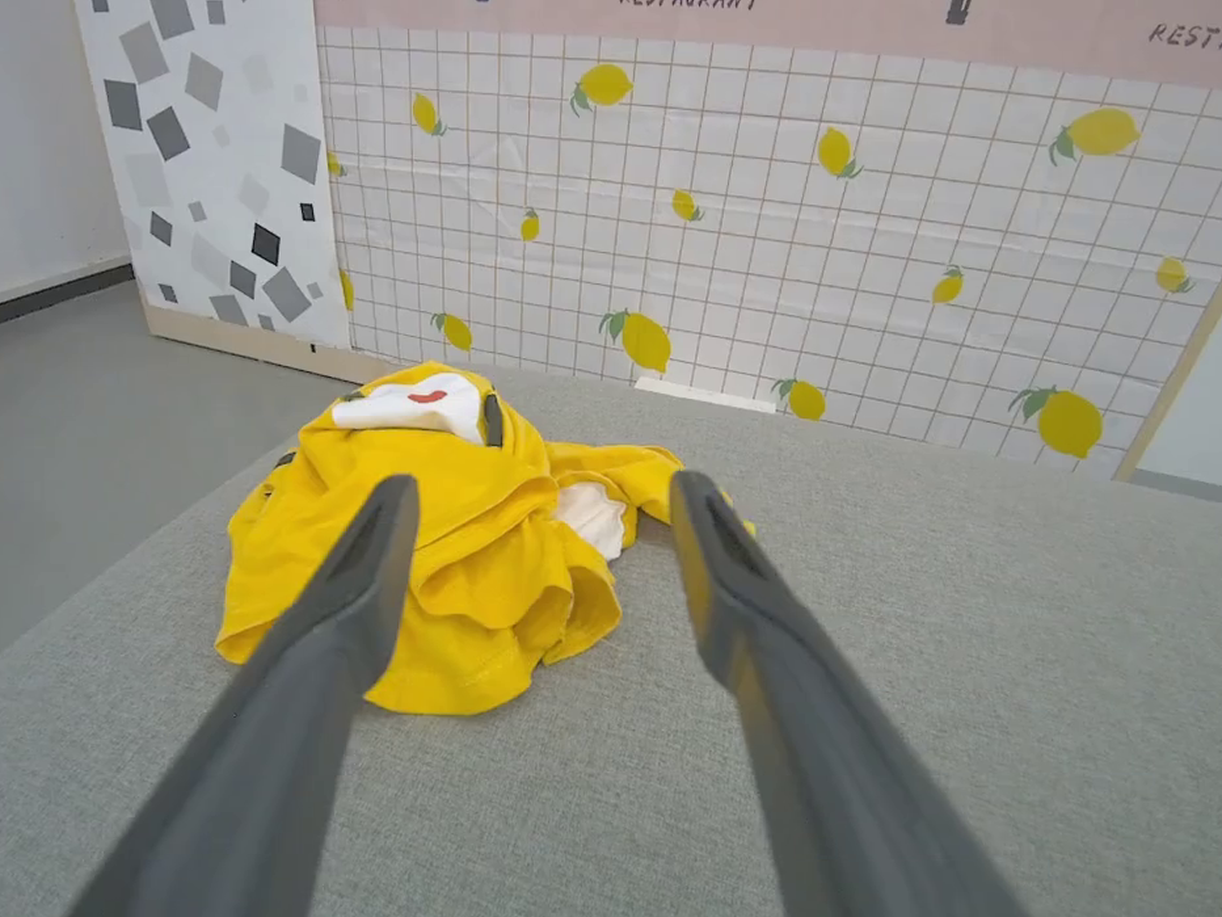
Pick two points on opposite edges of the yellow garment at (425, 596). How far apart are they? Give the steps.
True size ≈ 12.7 cm
Edges: (391, 708), (473, 442)
Size in the image = sqrt((473 - 391)^2 + (708 - 442)^2) = 278 px
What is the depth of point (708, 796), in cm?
22.7
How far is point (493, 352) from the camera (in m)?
1.109
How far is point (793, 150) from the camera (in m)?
0.809
